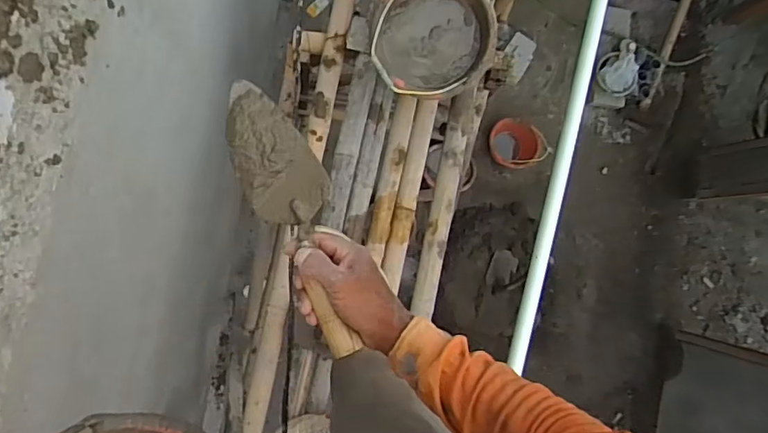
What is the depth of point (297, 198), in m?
0.559
